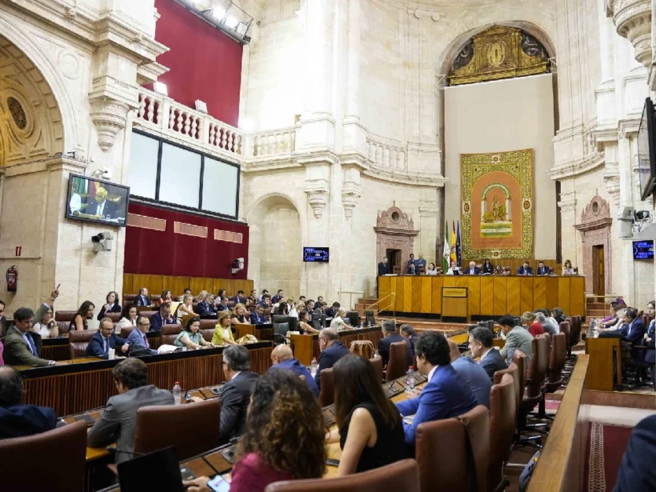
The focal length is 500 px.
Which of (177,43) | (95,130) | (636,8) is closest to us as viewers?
(636,8)

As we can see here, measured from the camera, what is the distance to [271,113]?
15630mm

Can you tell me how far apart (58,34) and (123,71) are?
1084 millimetres

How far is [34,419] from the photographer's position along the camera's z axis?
92.6 inches

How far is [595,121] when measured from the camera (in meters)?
13.8

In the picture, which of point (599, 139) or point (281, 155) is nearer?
point (599, 139)

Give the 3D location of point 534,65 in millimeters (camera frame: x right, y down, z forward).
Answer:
(6771, -5941, 16487)

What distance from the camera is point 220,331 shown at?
22.6ft

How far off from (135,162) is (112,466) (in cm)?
1046

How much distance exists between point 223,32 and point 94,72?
716 centimetres

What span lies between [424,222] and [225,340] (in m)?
11.1

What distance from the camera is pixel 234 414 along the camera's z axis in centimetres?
299

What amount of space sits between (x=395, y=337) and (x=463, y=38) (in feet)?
46.7

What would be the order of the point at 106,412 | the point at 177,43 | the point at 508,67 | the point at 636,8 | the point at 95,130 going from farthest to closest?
the point at 508,67
the point at 177,43
the point at 95,130
the point at 636,8
the point at 106,412

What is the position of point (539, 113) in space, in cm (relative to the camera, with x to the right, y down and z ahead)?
(684, -429, 1622)

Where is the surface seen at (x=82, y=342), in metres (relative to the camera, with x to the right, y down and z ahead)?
(-2.75, 1.09, 5.70)

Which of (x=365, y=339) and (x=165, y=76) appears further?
(x=165, y=76)

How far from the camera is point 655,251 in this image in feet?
15.9

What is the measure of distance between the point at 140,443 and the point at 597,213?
13873mm

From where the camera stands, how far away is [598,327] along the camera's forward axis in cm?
962

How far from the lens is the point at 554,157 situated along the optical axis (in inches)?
616

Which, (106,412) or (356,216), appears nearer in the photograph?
(106,412)

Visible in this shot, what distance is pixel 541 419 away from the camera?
5284 millimetres
